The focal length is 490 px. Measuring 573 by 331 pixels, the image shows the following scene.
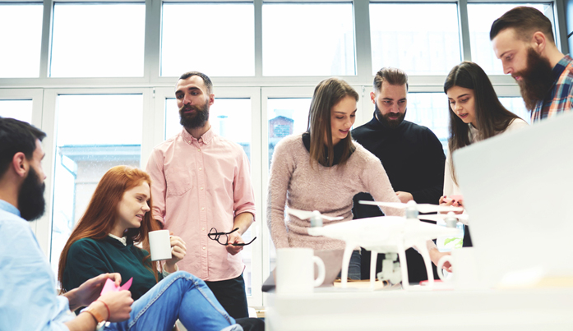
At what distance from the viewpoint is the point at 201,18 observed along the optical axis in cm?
411

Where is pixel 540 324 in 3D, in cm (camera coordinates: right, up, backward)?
(38, -24, -74)

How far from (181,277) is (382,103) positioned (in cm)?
132

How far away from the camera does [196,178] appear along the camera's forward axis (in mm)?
2444

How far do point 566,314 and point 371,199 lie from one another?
1552mm

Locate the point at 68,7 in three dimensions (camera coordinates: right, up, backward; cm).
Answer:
(-180, 130, -407)

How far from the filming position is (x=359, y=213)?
2.32 meters

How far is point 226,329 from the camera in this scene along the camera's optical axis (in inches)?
61.1

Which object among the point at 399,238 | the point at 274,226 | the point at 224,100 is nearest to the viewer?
the point at 399,238

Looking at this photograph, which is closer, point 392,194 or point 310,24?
point 392,194

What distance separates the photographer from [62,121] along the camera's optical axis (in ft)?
12.7

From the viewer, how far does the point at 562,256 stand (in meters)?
0.62

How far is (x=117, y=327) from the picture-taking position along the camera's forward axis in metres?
1.64

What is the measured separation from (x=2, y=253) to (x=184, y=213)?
1.28 meters

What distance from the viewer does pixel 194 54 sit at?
4.03 meters

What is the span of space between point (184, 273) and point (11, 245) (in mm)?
656

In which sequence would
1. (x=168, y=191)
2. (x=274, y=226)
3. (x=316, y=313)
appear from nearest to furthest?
(x=316, y=313)
(x=274, y=226)
(x=168, y=191)

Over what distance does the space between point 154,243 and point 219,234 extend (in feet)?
1.57

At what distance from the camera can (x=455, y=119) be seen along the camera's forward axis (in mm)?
2086

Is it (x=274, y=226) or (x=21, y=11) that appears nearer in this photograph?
(x=274, y=226)

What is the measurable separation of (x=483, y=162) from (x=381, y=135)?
1829mm

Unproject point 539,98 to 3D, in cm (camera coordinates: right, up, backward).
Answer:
(87, 23, -170)

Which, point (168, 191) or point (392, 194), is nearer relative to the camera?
point (392, 194)
